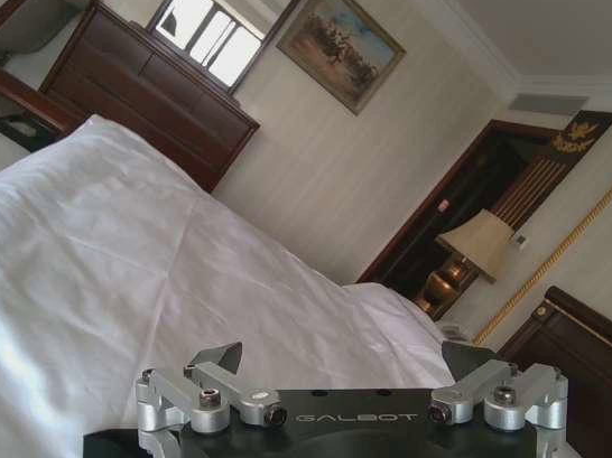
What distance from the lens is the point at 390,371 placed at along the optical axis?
47.82 inches

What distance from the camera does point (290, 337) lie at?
0.942 meters

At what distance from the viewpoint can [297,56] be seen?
128.30 inches

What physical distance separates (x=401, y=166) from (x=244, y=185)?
130.0 centimetres

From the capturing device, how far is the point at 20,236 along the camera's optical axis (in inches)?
24.61

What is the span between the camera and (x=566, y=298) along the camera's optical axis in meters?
2.098

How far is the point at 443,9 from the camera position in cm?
335.4

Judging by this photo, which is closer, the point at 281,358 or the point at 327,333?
the point at 281,358

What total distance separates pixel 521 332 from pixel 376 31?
2345mm

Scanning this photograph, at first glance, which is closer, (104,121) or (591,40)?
(104,121)

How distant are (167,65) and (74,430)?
2646mm

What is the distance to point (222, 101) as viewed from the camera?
2.830 meters

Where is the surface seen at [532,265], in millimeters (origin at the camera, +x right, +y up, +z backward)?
(1288, -210, -2455)

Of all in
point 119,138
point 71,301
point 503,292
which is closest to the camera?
point 71,301

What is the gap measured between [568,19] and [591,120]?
616mm

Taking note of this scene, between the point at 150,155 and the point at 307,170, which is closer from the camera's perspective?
the point at 150,155

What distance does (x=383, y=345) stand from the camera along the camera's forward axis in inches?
52.97

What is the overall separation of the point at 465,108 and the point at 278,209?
1.746m

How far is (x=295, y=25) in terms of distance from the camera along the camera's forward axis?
10.460 ft

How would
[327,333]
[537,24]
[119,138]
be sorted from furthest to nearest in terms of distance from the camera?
1. [537,24]
2. [119,138]
3. [327,333]

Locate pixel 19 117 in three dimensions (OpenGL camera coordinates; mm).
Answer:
(-1620, 633, -2567)

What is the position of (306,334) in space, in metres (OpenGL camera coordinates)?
(0.002, -0.245, -1.018)

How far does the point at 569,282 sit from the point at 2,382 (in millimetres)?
2438
